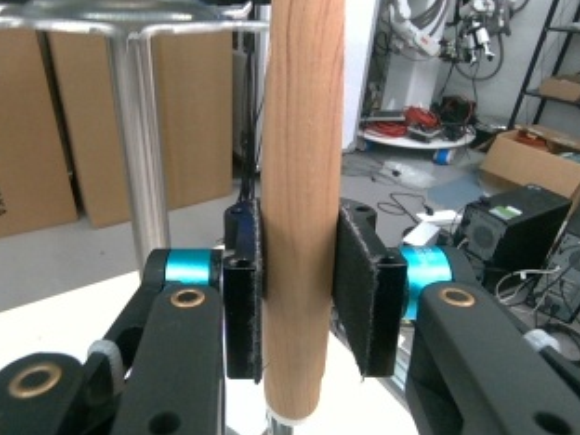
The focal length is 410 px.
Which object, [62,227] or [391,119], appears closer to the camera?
[62,227]

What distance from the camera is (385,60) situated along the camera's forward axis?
2.880m

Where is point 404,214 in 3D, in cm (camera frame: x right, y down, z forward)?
(57.8, -1.4, 212.7)

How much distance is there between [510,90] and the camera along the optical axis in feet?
9.684

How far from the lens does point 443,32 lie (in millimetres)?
2615

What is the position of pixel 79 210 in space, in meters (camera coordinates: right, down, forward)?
(-1.033, -0.032, 1.892)

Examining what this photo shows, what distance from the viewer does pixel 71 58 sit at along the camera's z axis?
4.661 feet

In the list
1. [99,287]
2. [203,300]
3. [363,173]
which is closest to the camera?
[203,300]

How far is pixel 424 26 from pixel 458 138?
2.515 feet

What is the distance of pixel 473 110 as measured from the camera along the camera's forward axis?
300.6cm

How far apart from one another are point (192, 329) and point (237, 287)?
0.018 m

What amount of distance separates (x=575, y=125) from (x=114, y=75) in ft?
10.719

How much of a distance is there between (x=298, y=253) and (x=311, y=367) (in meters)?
0.036

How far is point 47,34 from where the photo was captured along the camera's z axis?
1.420 m

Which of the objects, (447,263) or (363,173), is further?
(363,173)

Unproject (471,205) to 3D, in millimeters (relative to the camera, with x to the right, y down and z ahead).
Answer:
(650, -43, 1519)

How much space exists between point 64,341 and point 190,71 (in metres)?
1.433

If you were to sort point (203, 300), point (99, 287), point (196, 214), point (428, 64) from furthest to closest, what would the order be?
point (428, 64) > point (196, 214) > point (99, 287) > point (203, 300)

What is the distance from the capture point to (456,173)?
261.7 cm

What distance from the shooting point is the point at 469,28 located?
2.588 m

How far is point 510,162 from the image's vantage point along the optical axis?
234.4 centimetres

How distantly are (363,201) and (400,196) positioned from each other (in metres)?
0.238

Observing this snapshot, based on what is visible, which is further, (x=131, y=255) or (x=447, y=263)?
(x=131, y=255)
